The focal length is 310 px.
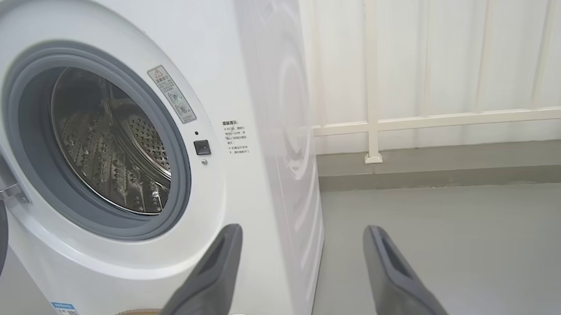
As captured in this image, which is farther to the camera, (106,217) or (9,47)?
(106,217)

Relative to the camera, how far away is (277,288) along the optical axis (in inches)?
20.05

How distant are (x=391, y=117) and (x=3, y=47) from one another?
46.64 inches

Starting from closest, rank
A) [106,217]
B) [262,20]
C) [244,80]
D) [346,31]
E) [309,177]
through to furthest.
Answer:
[244,80] < [262,20] < [106,217] < [309,177] < [346,31]

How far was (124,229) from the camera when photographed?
567mm

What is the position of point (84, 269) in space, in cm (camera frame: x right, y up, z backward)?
(-39.5, -22.2, -60.1)

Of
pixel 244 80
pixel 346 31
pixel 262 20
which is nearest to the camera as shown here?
pixel 244 80

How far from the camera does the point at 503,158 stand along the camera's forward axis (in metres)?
1.13

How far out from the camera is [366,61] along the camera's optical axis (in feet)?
3.88

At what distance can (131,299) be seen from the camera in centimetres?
60.7

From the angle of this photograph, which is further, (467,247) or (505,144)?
(505,144)

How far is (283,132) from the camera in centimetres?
53.0

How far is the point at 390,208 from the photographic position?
106.6 cm

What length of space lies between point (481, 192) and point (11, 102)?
4.222ft

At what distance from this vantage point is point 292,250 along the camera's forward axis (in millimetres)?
519

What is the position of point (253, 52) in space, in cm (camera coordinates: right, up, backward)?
(-3.4, 12.8, -41.1)

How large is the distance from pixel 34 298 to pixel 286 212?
3.126 feet

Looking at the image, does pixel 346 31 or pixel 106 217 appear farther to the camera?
pixel 346 31

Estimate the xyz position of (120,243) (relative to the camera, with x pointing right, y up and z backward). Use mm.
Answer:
(-305, -163, -578)

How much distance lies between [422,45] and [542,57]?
0.39 meters

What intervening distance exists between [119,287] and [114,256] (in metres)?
0.07

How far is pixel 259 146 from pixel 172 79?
0.476ft

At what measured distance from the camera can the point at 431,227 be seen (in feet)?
3.03
